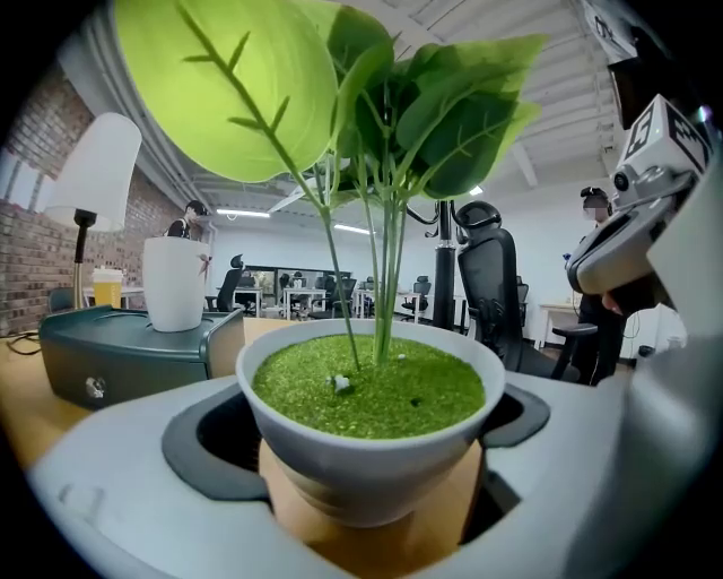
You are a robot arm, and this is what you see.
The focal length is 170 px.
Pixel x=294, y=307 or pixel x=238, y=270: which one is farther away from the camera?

pixel x=294, y=307

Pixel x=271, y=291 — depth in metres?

roughly 4.66 m

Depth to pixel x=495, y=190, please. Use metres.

roughly 2.57 m

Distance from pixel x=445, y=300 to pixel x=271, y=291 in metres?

roughly 5.19 m

